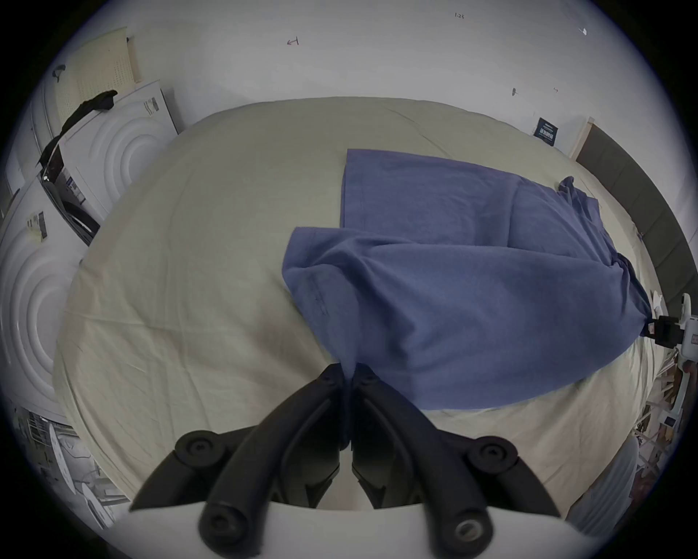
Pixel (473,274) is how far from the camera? 152 millimetres
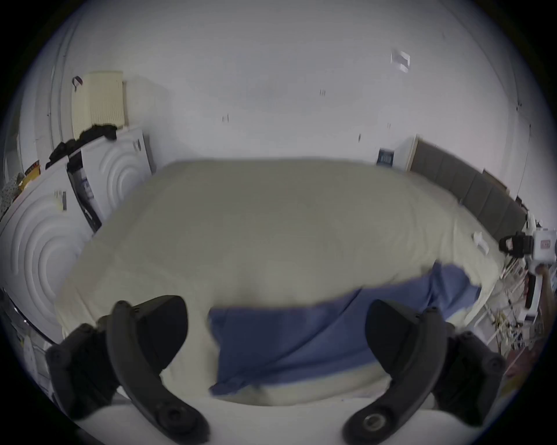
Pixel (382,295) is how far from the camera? 290 millimetres
